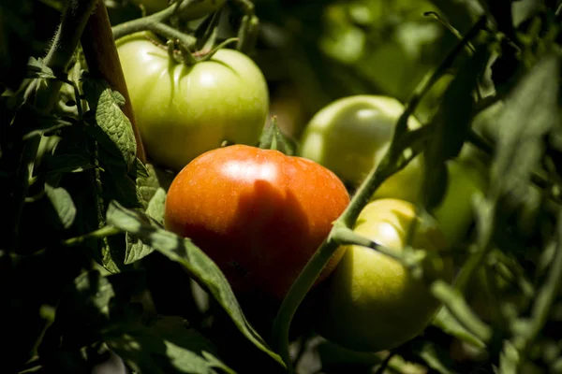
Check: the green stem at x=360, y=202 nearer than 79 centimetres to camera?
Yep

The tomato at x=257, y=214 and point x=498, y=206: which is further from the camera?
The tomato at x=257, y=214

Give me the depth of the unripe green tomato at x=191, y=100. Report lengths in cm.
41.6 centimetres

